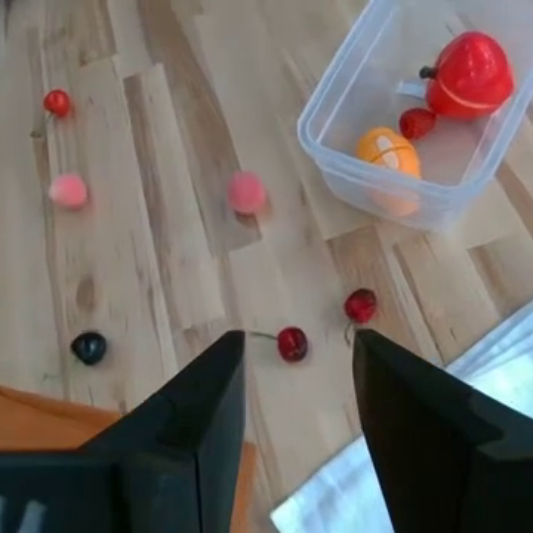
(1) How wide does the hand have to open to take the pink fruit near (246, 191) in millimetres?
Solution: 29
(2) please estimate depth for the dark purple fruit near (86, 348)
(in millimetres)
Solution: 355
(3) How far apart, point to point, are the green stem near (427, 71) and the dark purple fruit near (86, 348) in millimetres?
Solution: 321
(4) Tell me the distance from the viewpoint to the orange toy fruit near (387, 153). (in millimetres)
Solution: 338
